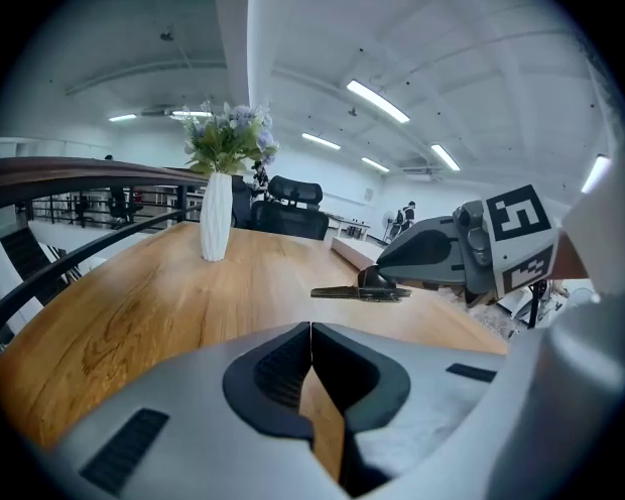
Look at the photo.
What's the 3D distance the clip seen at (354, 292) to the point at (265, 264) (mm)? Reply in plain English.
Somewhere around 273 mm.

If you measured from the camera, how much farther would the point at (395, 138) be than the clip seen at (354, 292) (mm)? Reply in plain English.
Just about 3215 mm.

I want to know how far the point at (217, 238) is from the point at (431, 228). I need it in mm. Reply in plain English.
Approximately 402 mm.

How far does the point at (337, 275) lie from the point of view of this shot (mm)? Reply in plain English.
Close to 445 mm.

Which of the point at (217, 238) and the point at (265, 264) is at the front, depth-wise? Reply in plain English.
The point at (217, 238) is in front.

